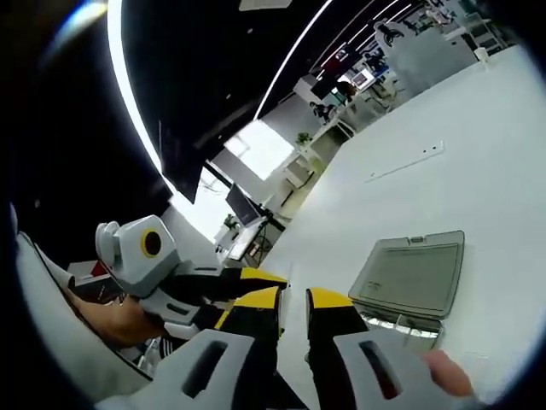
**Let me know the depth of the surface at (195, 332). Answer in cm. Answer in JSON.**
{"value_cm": 10.2}

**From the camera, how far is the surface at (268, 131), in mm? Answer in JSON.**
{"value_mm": 4872}

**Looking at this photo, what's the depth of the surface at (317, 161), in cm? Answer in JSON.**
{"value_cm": 396.3}

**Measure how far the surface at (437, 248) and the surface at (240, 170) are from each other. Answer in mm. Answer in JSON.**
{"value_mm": 4699}

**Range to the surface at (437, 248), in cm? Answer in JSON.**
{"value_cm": 18.5}

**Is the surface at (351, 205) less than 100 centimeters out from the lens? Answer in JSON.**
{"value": true}

